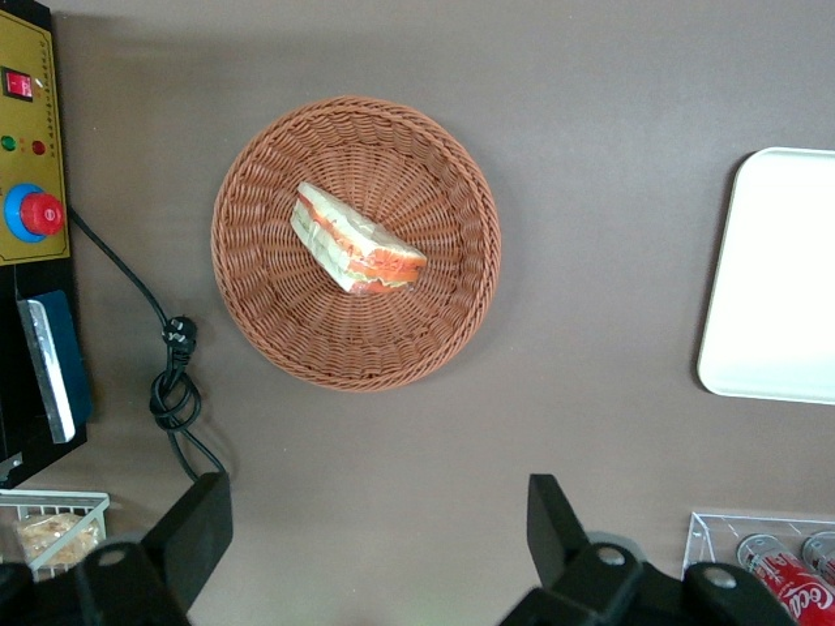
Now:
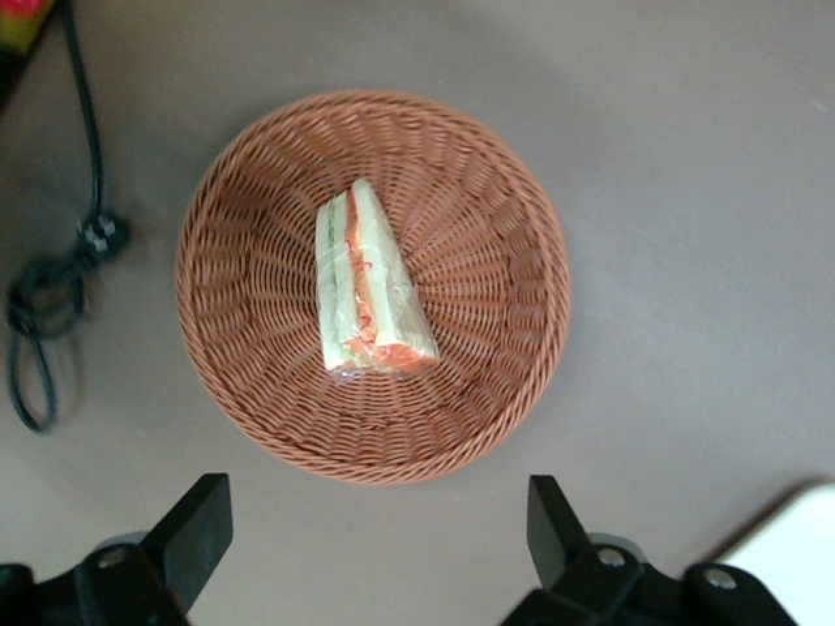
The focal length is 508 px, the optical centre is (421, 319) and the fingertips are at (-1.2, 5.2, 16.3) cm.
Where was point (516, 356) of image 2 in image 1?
[475, 260]
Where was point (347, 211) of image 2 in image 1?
[305, 205]
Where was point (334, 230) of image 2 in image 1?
[304, 222]
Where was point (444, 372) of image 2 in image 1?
[426, 290]
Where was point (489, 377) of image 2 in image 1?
[463, 282]
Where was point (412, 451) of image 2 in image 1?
[418, 354]
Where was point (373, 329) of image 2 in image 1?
[358, 250]
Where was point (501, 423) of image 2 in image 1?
[475, 311]
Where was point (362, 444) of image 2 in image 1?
[383, 361]
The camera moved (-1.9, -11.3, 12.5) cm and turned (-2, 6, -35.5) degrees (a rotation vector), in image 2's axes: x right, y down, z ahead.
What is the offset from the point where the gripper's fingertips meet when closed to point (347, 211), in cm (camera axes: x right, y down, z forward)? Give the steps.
In image 1: (305, 205)
Lens distortion: small
With the camera's turn undone = (305, 205) rotated by (2, -6, 35.5) degrees = (347, 121)
Disparity in y = 121 - 211 = -90 px
Pixels from centre = 121 - 319 = -198 px
Depth = (focal length × move down - pixels from centre × move ahead) / disparity = (508 × (-11.3) - (-198) × 12.5) / (-90) = (-5740.4 - (-2475)) / (-90) = -3265.4 / (-90) = 36.3 cm
Right of the camera = (x - centre x) × depth / focal length = (347 - 421) × 36.3 / 508 = -5.3 cm
Down from the camera = (y - centre y) × depth / focal length = (211 - 319) × 36.3 / 508 = -7.7 cm
From the fingertips = (right, down, depth) - fingertips = (-5.3, -7.7, 36.3) - (-1.2, 5.2, 16.3) = (-4.1, -12.9, 20.0) cm
Would closing now pinch that exact spot? no
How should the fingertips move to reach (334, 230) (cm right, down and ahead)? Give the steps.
In image 1: (304, 222)
Lens distortion: small
With the camera's turn undone = (304, 222) rotated by (2, -6, 35.5) degrees = (336, 134)
Disparity in y = 134 - 230 = -96 px
Pixels from centre = 134 - 319 = -185 px
Depth = (focal length × move down - pixels from centre × move ahead) / disparity = (508 × (-11.3) - (-185) × 12.5) / (-96) = (-5740.4 - (-2312.5)) / (-96) = -3427.9 / (-96) = 35.7 cm
Right of the camera = (x - centre x) × depth / focal length = (334 - 421) × 35.7 / 508 = -6.1 cm
Down from the camera = (y - centre y) × depth / focal length = (230 - 319) × 35.7 / 508 = -6.3 cm
From the fingertips = (right, down, depth) - fingertips = (-6.1, -6.3, 35.7) - (-1.2, 5.2, 16.3) = (-4.9, -11.5, 19.4) cm
Would closing now pinch that exact spot? no
